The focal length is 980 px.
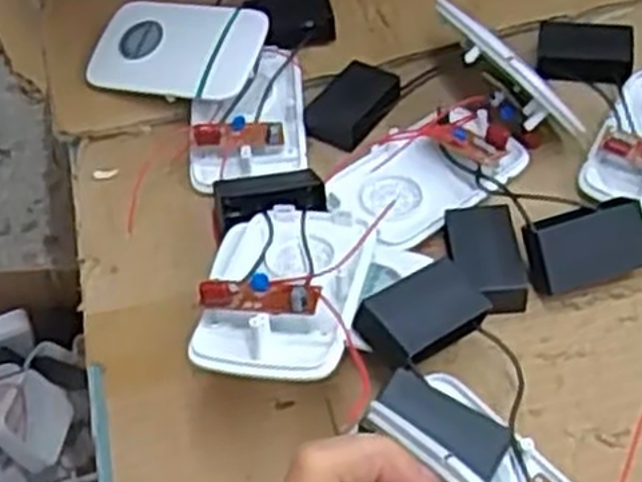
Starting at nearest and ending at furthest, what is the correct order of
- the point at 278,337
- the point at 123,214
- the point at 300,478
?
the point at 300,478
the point at 278,337
the point at 123,214

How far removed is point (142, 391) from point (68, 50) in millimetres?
232

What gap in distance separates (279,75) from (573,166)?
0.518 feet

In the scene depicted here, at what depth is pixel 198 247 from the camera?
45.1 centimetres

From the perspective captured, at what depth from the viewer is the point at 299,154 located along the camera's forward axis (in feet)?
1.606

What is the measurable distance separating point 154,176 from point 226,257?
8.3cm

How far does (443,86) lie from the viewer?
19.01 inches

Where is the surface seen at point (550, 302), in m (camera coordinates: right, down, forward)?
(0.097, 0.026, 0.420)

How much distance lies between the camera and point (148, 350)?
416 mm

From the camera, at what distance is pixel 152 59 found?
0.504 m

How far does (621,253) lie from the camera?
1.365ft

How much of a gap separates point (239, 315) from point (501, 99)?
0.591ft

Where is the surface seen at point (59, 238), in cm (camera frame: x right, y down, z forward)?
(-40.6, -0.4, 150.7)

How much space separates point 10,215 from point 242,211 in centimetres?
121.4

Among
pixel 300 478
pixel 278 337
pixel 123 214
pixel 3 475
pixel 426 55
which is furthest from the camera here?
pixel 3 475

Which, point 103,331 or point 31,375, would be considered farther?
point 31,375

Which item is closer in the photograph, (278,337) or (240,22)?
(278,337)

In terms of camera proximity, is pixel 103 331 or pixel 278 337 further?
pixel 103 331

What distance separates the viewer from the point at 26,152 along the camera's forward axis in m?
1.616

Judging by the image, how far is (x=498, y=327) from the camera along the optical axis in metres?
0.416

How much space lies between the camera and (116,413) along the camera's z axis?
0.397m

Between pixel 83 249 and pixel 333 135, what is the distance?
0.136m

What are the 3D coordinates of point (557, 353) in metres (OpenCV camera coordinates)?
(0.096, 0.046, 0.407)
